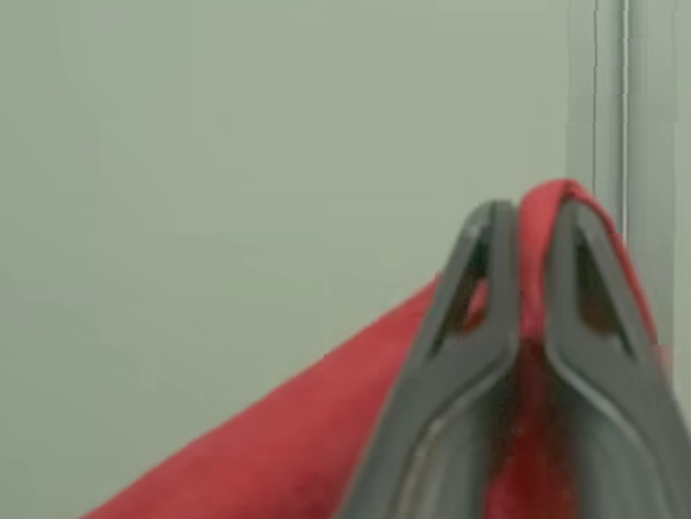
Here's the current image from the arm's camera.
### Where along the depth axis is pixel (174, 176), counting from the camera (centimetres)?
~73.4 centimetres.

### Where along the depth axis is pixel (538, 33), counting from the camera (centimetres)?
~58.2 centimetres.

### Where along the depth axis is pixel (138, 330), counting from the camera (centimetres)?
~74.2 centimetres.

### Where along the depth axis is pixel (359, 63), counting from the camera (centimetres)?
~65.4 centimetres.

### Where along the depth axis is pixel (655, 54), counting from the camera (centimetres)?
~53.3 centimetres.

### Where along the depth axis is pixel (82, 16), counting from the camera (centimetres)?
~79.4 centimetres.

